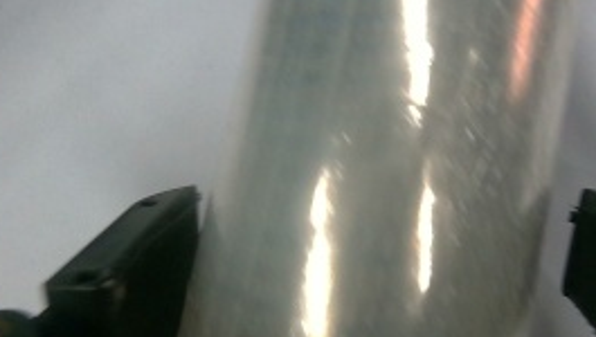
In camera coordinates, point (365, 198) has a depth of 66 mm.
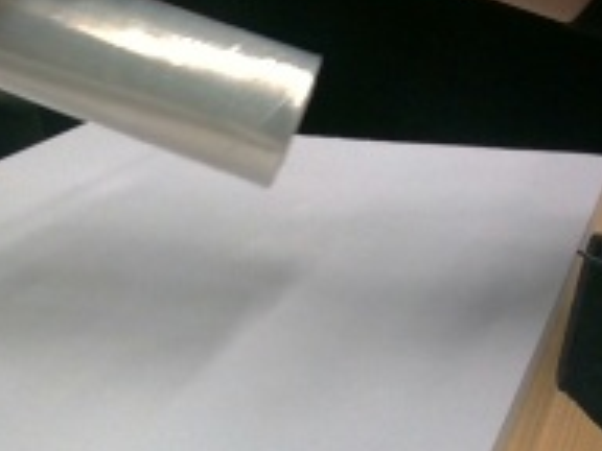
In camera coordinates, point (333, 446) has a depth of 272 mm.
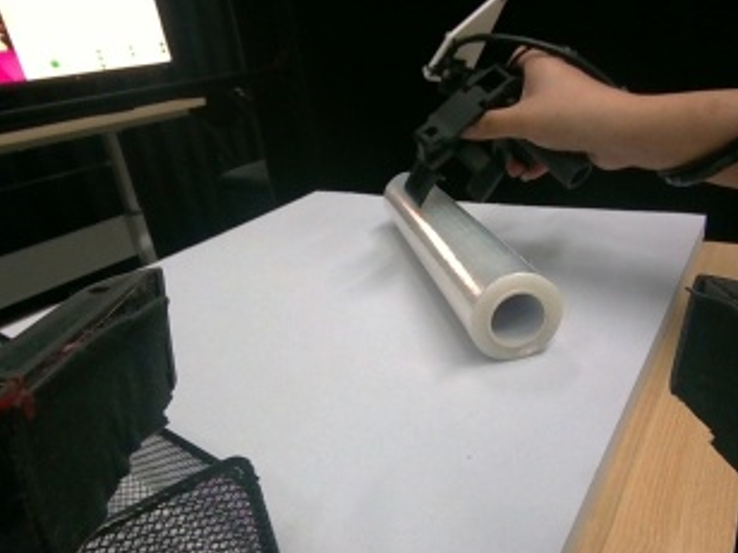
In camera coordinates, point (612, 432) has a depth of 262 mm.
